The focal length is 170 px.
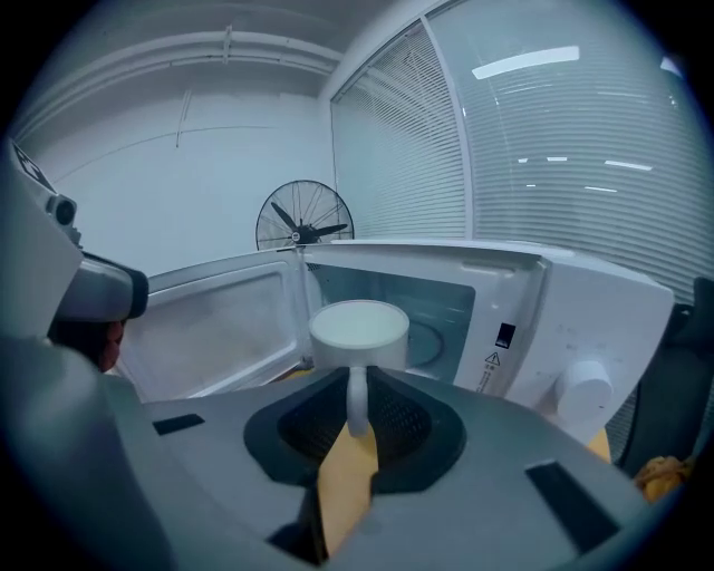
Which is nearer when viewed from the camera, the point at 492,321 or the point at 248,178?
the point at 492,321

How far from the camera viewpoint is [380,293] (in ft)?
1.66

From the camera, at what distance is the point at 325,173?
4.450ft

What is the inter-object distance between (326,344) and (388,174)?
3.415ft

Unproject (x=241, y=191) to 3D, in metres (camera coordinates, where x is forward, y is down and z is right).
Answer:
(1.159, -0.797, -0.993)

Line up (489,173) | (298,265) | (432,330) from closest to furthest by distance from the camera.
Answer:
(298,265) → (432,330) → (489,173)

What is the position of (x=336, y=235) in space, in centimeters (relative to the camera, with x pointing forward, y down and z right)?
(112.4, -33.5, -15.0)

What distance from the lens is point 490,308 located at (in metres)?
0.12

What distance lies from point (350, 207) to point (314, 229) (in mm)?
339

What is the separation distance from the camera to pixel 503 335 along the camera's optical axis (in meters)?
0.11

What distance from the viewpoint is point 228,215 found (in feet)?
3.77

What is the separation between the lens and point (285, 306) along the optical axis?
0.30 metres

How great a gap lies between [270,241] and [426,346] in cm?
127.4

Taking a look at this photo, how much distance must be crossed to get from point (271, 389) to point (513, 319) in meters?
0.17

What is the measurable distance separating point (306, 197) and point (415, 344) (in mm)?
1125

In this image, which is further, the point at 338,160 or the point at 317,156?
the point at 317,156

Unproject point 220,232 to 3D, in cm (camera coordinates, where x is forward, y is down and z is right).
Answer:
(114.0, -43.4, -114.6)

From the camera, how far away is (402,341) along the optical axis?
11.6cm

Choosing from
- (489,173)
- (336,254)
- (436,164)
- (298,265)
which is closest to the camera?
(336,254)

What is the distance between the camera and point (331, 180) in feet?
4.42

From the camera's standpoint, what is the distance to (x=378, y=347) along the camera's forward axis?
0.11 metres

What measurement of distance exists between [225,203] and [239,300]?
1452mm

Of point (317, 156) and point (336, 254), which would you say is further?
point (317, 156)
